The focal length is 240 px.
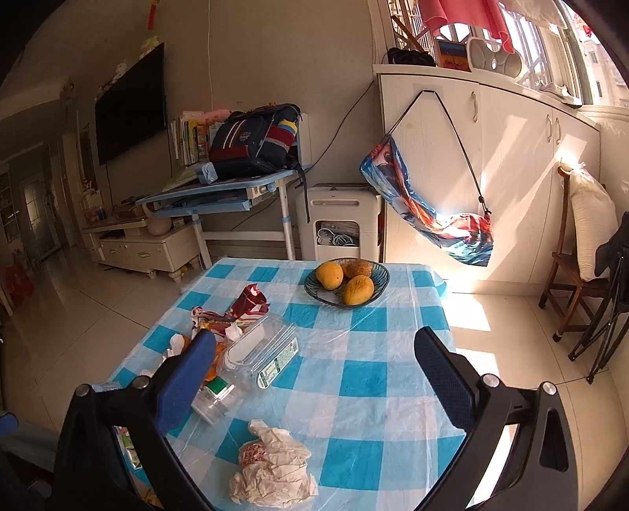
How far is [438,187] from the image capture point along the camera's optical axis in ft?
2.64

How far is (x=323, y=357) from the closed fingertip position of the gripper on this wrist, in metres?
0.20

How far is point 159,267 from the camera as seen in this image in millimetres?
1299

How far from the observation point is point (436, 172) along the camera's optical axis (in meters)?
0.78

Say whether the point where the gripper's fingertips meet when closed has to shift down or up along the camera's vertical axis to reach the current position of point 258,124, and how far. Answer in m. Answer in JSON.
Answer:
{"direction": "up", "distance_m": 0.539}

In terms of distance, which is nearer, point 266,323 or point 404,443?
point 404,443

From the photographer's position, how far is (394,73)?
65.4 centimetres

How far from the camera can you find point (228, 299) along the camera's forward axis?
0.43m

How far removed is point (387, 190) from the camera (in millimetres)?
838

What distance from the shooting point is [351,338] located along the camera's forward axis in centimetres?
32.8

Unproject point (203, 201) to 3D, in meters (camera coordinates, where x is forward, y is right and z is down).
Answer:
(0.916, -0.468, -0.263)

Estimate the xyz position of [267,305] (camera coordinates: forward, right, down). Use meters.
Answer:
(0.296, -0.059, 0.052)

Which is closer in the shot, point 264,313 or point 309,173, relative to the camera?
point 264,313

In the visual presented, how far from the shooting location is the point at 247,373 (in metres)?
0.23

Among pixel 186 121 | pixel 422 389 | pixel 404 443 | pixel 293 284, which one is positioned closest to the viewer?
pixel 404 443

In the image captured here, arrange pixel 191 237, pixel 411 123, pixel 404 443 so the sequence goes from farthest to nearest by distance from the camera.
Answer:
1. pixel 191 237
2. pixel 411 123
3. pixel 404 443

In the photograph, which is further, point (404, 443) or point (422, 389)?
point (422, 389)

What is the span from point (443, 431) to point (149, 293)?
5.207 feet

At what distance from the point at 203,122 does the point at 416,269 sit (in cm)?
129.1

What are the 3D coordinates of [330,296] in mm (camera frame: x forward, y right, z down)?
(413, 26, 57)

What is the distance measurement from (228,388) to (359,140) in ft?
3.69

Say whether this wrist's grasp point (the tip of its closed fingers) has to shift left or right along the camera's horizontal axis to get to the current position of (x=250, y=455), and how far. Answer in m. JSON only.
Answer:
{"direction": "left", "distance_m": 0.058}

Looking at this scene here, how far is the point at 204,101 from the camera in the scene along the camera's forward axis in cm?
110.4

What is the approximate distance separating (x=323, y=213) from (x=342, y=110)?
0.53 metres

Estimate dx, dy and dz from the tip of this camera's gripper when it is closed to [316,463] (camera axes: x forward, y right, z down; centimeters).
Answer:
(4.4, 0.0, 15.4)

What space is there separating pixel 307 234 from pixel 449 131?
2.443 feet

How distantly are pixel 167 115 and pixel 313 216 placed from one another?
1301 millimetres
